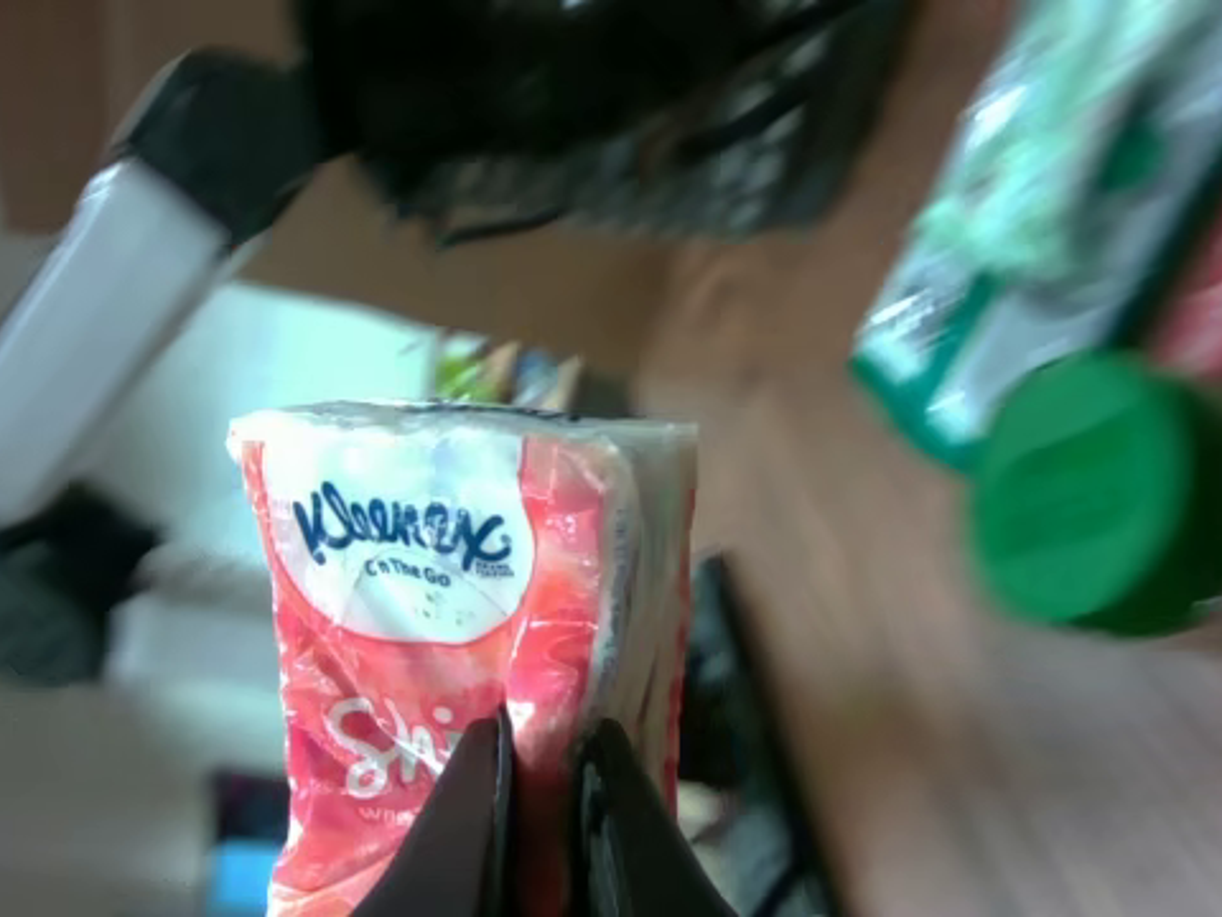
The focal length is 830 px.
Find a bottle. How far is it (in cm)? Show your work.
Location: (1172, 495)
Edges: (1163, 638), (1199, 389)
Apparent size = sqrt((1199 - 1163)**2 + (638 - 389)**2) = 252 px
Actual size ~ 5.4 cm
Distance = focal length * actual size / apparent size = 830 * 5.4 / 252 = 17.8 cm
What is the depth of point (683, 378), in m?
0.76
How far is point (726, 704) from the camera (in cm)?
48.9
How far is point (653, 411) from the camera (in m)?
0.85
